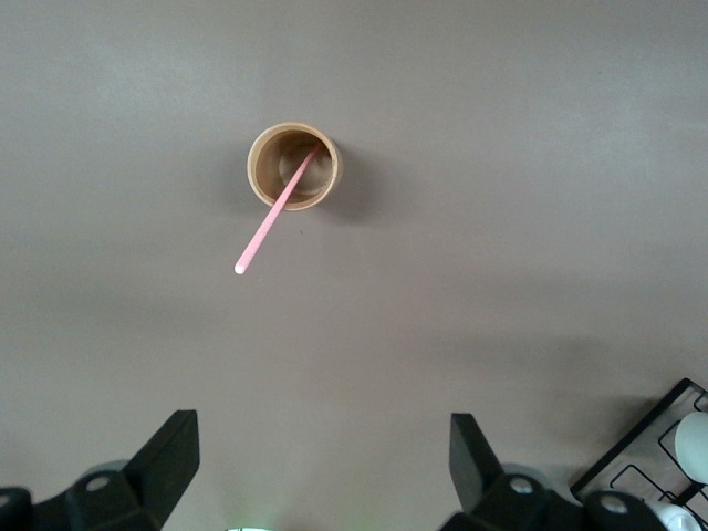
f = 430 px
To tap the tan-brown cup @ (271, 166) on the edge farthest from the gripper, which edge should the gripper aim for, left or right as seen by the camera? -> Left
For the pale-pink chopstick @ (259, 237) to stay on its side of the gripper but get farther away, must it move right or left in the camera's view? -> Left
